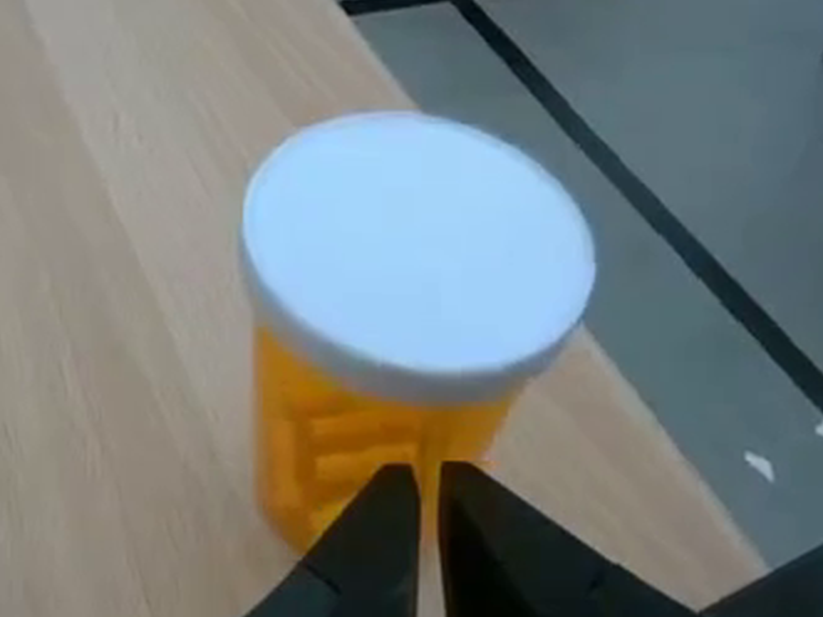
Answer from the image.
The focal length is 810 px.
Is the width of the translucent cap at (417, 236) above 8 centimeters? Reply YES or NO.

NO.

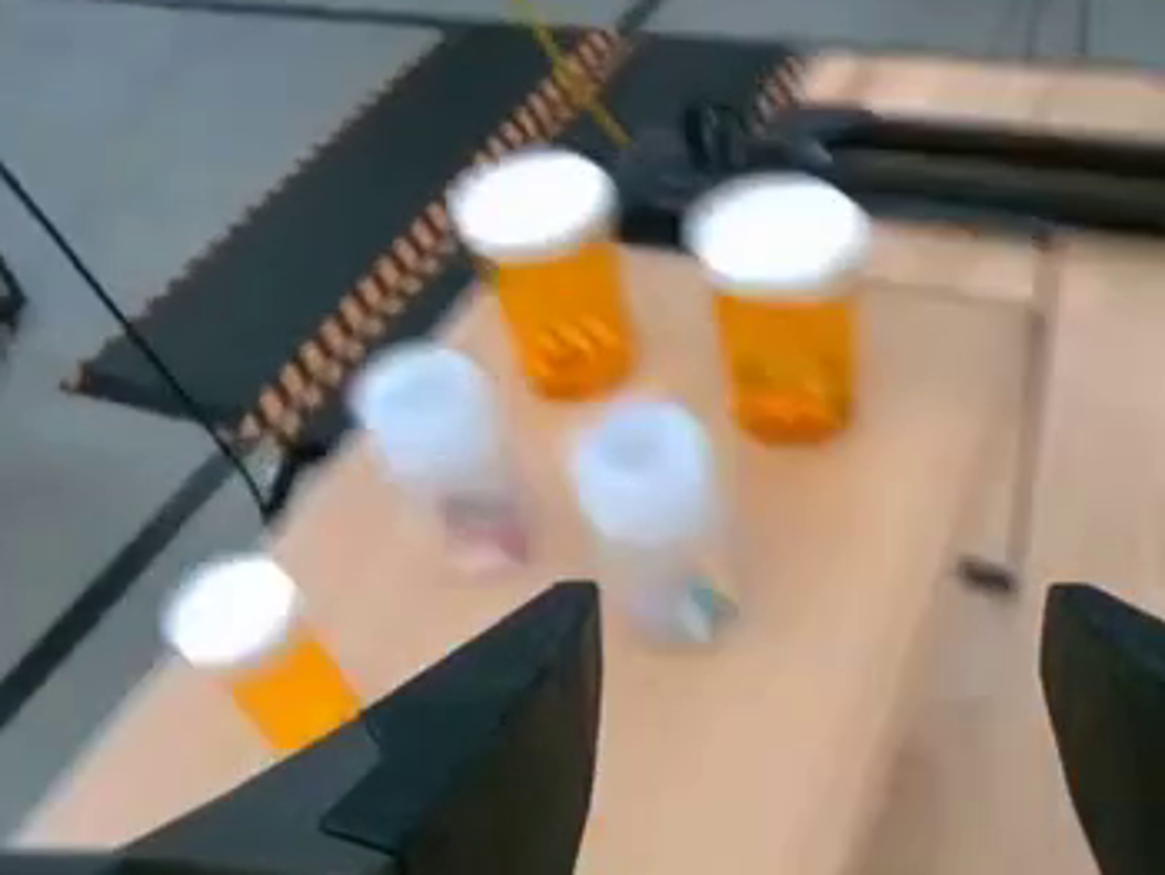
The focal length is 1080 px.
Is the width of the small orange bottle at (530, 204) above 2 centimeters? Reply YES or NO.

YES.

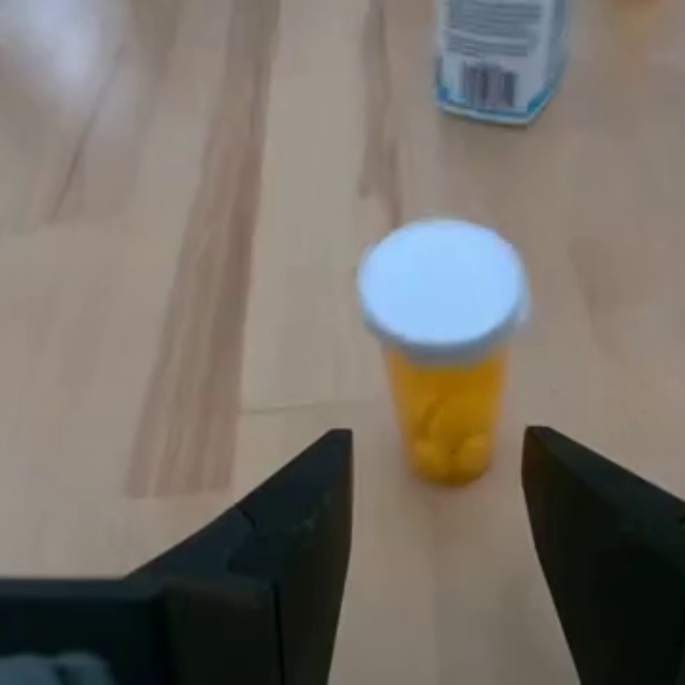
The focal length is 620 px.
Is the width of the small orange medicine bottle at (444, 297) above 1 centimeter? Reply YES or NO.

YES.

